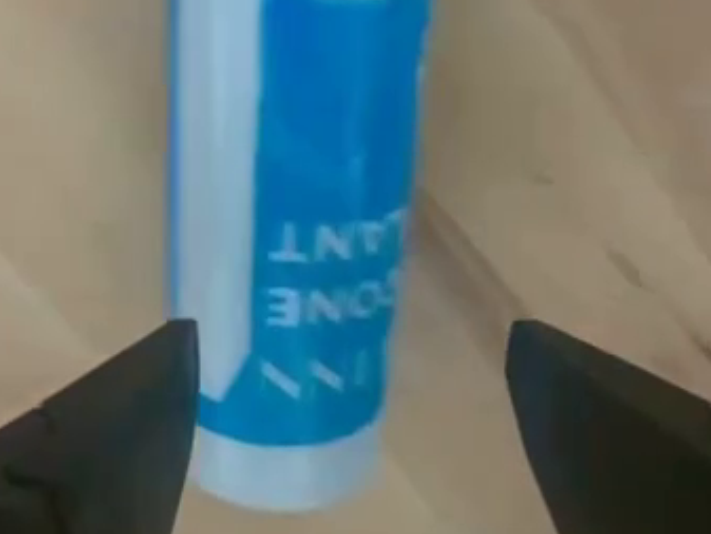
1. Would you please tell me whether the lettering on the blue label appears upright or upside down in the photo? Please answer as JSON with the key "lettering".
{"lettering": "upside down"}
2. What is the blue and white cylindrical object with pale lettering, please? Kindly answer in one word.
Tube
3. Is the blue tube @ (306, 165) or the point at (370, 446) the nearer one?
blue tube @ (306, 165)
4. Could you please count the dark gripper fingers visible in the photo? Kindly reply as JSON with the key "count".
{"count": 2}
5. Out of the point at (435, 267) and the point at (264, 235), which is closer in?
point at (264, 235)
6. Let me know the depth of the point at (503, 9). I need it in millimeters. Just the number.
148
